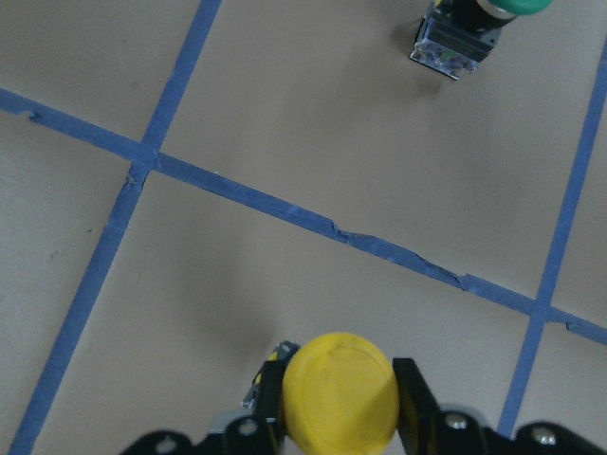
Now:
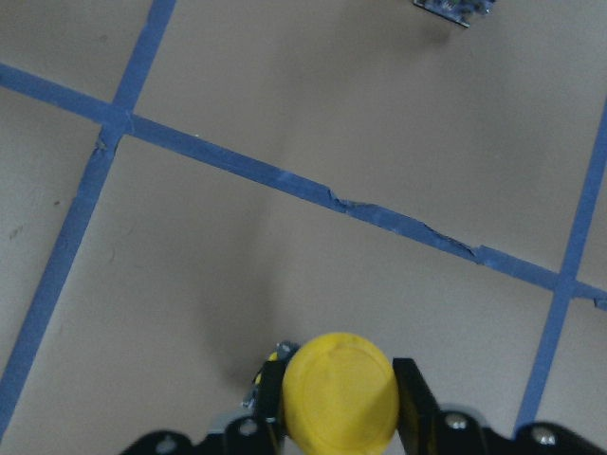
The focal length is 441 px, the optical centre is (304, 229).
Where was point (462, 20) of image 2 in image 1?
[452, 73]
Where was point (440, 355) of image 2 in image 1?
[429, 372]
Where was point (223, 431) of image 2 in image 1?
on the gripper
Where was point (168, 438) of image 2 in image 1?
on the gripper
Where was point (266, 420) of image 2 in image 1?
on the gripper
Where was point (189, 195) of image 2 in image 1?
[208, 225]
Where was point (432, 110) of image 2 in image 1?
[425, 152]
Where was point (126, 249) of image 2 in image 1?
[151, 273]
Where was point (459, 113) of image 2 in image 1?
[448, 155]
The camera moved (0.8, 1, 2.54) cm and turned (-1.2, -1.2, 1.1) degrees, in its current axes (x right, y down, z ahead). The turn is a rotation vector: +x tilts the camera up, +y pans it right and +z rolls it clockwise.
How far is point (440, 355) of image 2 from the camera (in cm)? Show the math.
In image 1: (429, 372)
Lens distortion: small
Corrected for the turn = (429, 372) rotated by (1.2, 1.2, -1.1) degrees = (441, 360)
Disparity in y = 360 - 355 = 5 px, too small to triangulate
Estimated depth ≈ 21.7 cm
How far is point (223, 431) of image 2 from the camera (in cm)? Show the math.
In image 1: it moves with the camera, so can't triangulate
Estimated depth ≈ 11.2 cm
